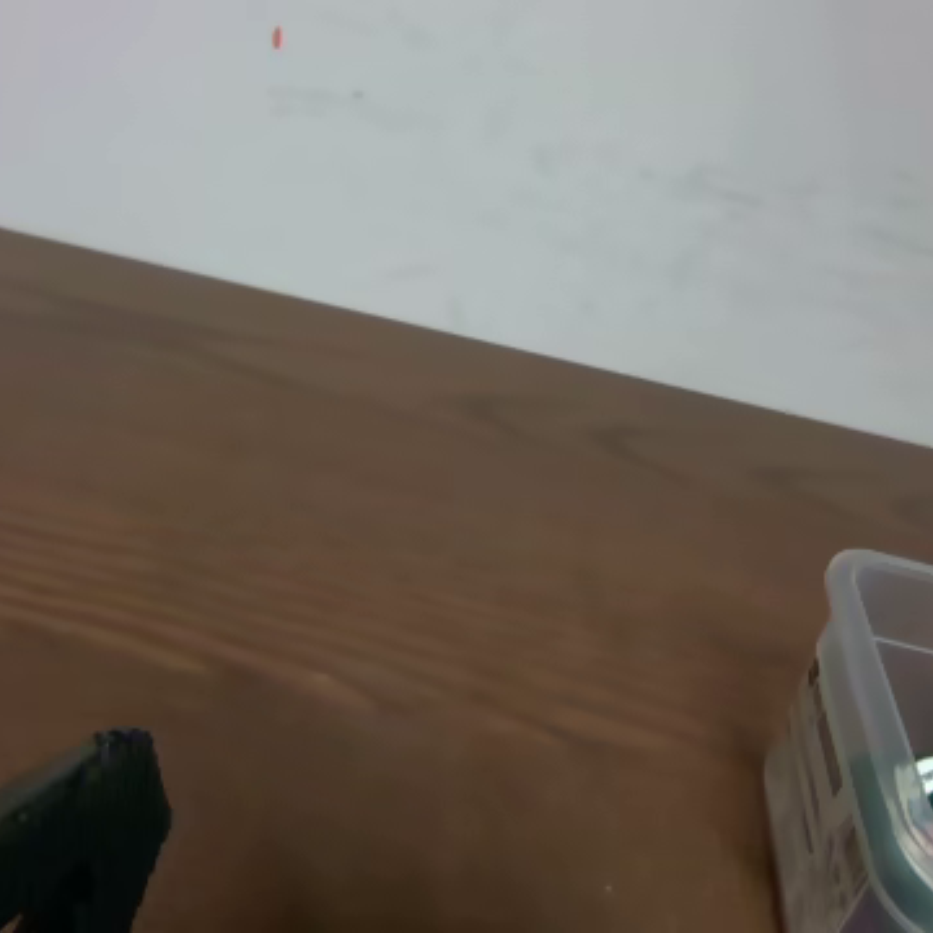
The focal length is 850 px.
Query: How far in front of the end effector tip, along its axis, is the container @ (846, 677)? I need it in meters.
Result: approx. 0.126m
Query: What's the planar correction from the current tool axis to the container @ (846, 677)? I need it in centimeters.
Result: 9.1cm right, 9.3cm down
